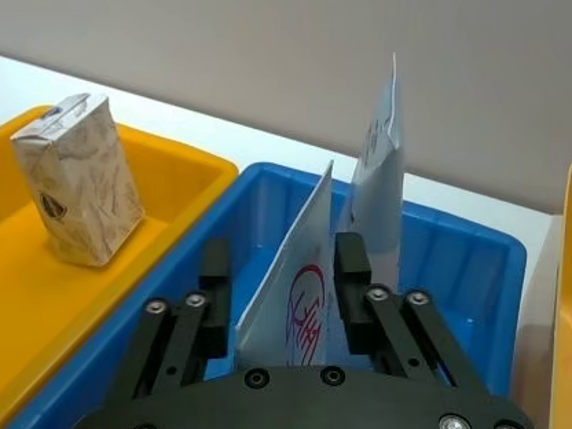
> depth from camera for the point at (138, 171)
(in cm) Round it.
It's about 38 centimeters away.
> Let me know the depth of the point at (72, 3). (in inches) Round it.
About 20 inches.
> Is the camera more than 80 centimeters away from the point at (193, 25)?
no
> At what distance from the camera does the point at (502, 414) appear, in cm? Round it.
That's 11 centimeters.
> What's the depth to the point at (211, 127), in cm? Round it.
It's roughly 51 centimeters from the lens.
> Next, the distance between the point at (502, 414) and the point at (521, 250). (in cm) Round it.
Close to 21 centimeters.
